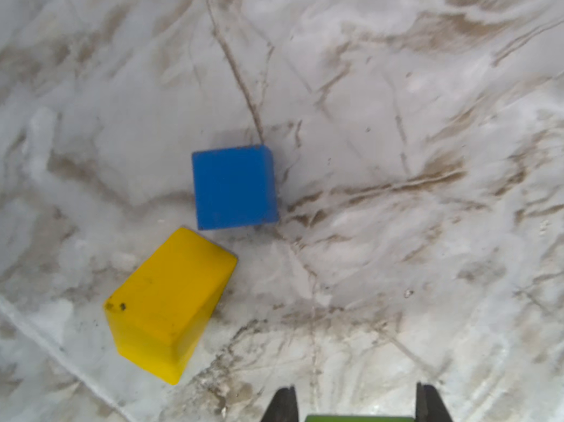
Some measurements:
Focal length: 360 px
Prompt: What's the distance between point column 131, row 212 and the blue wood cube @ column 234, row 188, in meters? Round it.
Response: 0.05 m

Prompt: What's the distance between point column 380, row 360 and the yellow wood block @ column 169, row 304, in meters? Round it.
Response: 0.09 m

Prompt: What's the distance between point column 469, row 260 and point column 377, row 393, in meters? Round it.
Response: 0.07 m

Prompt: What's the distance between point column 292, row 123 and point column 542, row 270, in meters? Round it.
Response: 0.12 m

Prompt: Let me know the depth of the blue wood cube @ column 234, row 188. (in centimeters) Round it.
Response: 15 cm

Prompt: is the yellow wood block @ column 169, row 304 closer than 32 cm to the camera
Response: Yep

